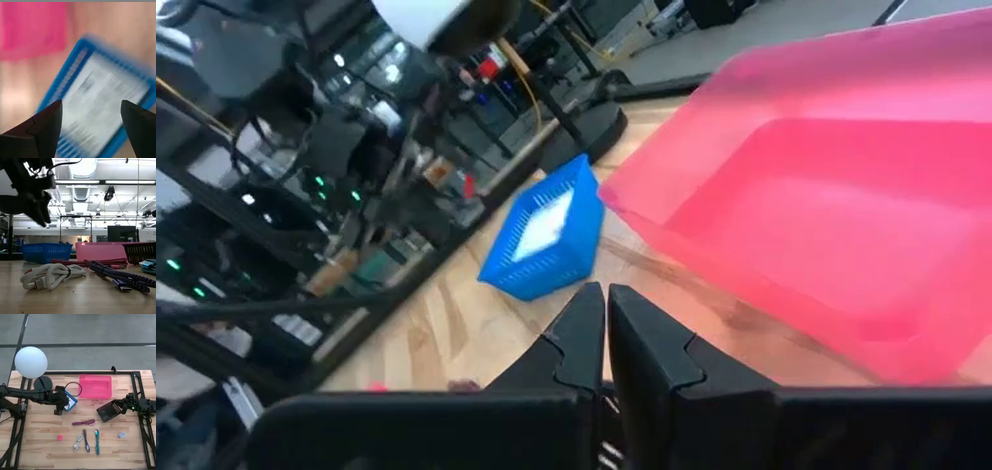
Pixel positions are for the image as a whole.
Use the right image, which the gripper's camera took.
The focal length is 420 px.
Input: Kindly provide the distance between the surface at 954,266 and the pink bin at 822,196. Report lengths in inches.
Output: roughly 3.8 inches
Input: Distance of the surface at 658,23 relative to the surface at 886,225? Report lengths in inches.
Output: roughly 170.2 inches
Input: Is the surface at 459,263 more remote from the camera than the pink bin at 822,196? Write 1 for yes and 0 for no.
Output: 1
